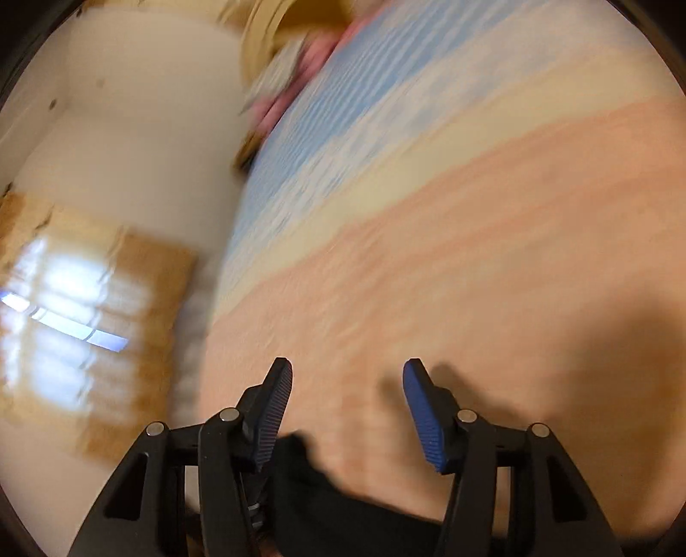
Operator: At what distance from the camera does the pants at pixel (326, 497) appear in cm?
Robot: The picture puts the pants at pixel (326, 497) at a depth of 15.5 centimetres.
Operator: Any idea how far the pants at pixel (326, 497) is from the spot at pixel (425, 171) in cm?
Robot: Measured in 3D, the distance from the pants at pixel (326, 497) to the spot at pixel (425, 171) is 28.1 centimetres.
Operator: Could you estimate how far the bedspread at pixel (472, 257) is from the camera in cm?
Robot: The estimated depth of the bedspread at pixel (472, 257) from the camera is 14.6 centimetres.
Operator: distance camera the spot at pixel (478, 429)
Use cm.
Robot: The distance between the lens and the spot at pixel (478, 429) is 6.6 centimetres.
